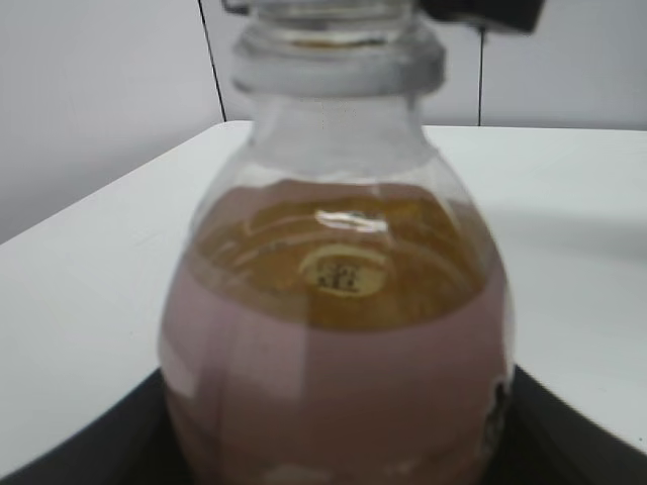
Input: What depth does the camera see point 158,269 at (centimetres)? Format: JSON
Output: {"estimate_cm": 40.4}
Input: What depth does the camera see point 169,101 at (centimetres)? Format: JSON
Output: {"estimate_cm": 69.3}
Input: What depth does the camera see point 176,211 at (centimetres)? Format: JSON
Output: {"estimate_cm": 49.3}
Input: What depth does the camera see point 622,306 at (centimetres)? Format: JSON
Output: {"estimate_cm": 30.4}
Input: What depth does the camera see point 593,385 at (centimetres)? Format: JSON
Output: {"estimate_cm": 25.6}
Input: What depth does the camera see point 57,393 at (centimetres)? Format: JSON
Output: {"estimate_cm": 29.6}
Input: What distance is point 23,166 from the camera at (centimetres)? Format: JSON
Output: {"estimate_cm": 54.2}
